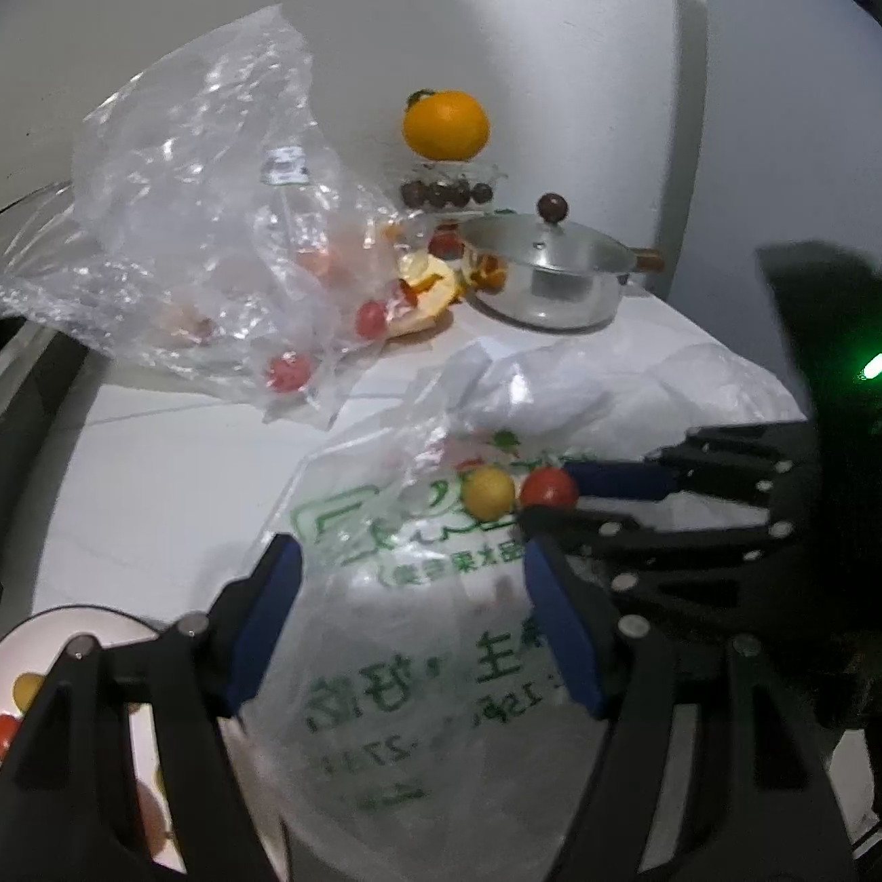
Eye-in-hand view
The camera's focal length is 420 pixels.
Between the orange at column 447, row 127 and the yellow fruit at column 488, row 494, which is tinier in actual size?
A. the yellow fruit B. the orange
A
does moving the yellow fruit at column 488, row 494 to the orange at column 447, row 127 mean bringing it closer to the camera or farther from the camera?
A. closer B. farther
B
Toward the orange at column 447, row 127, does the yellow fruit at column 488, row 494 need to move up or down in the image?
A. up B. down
A
